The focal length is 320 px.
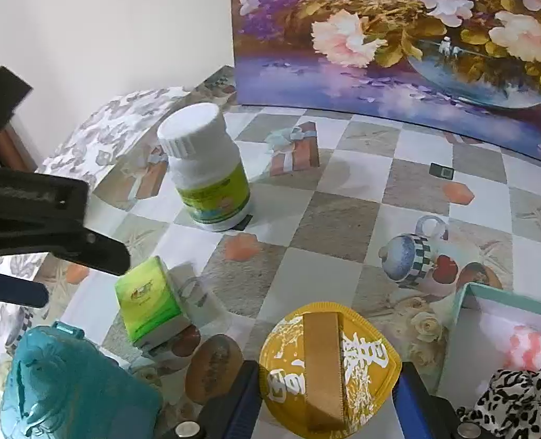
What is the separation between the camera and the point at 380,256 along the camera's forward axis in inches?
9.53

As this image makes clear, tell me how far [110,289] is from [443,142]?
15.03 inches

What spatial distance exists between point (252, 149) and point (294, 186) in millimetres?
89

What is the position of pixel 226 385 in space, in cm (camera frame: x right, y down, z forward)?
(-3.4, 11.0, 19.8)

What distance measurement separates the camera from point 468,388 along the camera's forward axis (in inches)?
6.10

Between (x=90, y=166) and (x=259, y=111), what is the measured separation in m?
0.27

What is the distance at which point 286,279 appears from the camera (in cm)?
24.5

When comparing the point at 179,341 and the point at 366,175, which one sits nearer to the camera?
the point at 179,341

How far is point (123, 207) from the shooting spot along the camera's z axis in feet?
1.12

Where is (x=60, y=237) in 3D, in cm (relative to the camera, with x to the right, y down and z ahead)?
(-9.5, 0.3, 12.3)

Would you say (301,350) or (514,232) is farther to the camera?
(514,232)

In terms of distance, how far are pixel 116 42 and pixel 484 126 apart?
699 millimetres

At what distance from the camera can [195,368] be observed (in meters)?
0.21

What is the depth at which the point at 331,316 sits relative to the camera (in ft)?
0.37

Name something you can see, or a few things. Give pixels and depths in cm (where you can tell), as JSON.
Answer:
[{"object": "toy", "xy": [66, 400], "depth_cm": 11.9}, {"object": "flower painting", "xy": [466, 18]}, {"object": "pack", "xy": [149, 303], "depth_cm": 22.6}, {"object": "green label", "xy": [216, 197], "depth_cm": 25.8}, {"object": "leopard scrunchie", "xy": [523, 403], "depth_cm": 10.1}, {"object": "pink puff", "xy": [530, 340], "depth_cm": 14.5}]

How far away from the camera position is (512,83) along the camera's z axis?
269 mm

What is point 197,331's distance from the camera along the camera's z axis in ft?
0.75

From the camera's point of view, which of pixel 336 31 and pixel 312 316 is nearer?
pixel 312 316
